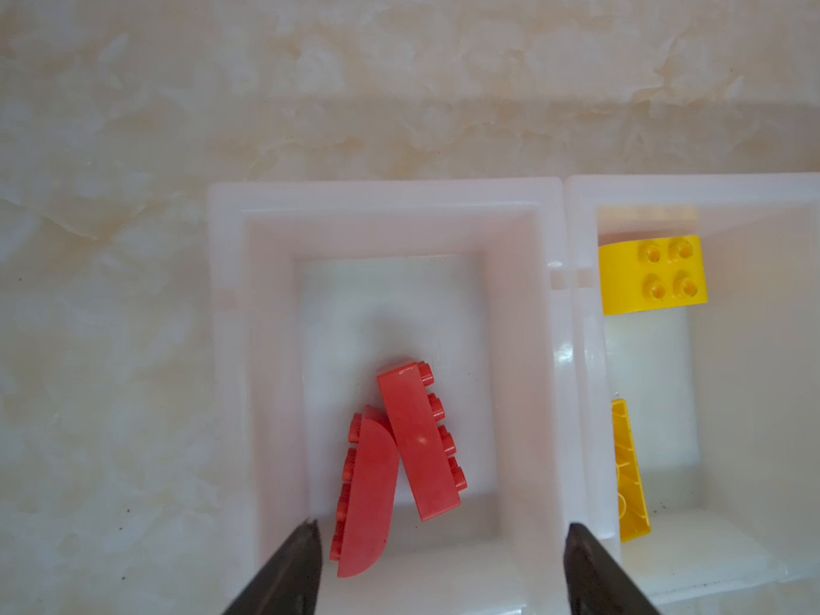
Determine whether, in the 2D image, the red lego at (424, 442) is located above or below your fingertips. above
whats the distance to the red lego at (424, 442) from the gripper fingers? 83 mm
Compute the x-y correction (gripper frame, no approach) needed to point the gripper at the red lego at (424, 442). 7 mm to the left, then 39 mm down
